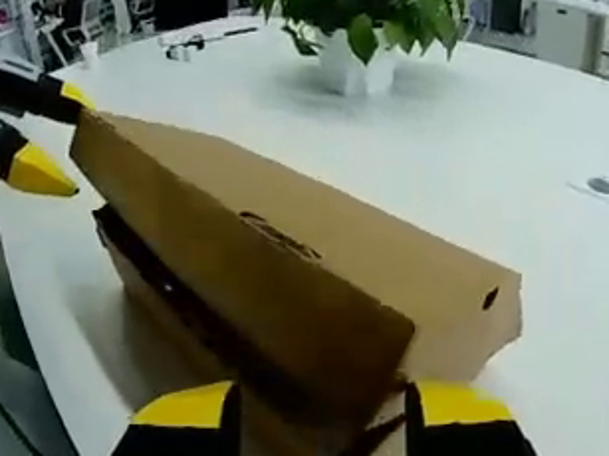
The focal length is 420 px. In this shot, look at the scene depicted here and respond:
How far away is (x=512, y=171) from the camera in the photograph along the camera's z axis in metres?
0.487

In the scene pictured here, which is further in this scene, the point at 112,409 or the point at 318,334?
the point at 112,409

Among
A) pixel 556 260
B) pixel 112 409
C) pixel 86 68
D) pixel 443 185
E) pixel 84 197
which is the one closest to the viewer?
pixel 112 409

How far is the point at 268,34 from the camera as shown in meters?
1.253

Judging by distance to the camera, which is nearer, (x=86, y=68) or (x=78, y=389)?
(x=78, y=389)

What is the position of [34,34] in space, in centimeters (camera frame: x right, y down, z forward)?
(-136.2, -93.6, 160.8)

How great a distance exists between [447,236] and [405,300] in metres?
0.302

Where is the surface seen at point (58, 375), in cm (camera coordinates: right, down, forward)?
(-20.9, 12.8, 29.6)

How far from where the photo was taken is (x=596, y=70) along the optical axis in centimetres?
250.2

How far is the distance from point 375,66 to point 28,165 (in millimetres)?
617

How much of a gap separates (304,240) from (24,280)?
0.407 meters

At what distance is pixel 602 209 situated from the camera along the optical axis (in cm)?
40.6

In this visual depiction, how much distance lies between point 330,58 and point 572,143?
1.428 ft

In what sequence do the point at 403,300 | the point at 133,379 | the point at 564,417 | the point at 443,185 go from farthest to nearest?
the point at 443,185
the point at 133,379
the point at 564,417
the point at 403,300

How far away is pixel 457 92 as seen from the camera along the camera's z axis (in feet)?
2.366

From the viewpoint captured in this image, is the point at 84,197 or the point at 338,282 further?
the point at 84,197

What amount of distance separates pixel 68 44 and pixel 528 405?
5592mm

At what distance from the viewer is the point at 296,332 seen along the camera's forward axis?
13.6 centimetres

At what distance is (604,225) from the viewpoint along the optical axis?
385mm

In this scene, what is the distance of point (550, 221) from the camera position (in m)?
0.401

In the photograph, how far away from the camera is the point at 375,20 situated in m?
0.606

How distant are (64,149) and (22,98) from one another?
18.66 inches

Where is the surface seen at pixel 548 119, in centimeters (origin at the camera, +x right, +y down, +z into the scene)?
(41.5, -18.0, 60.9)
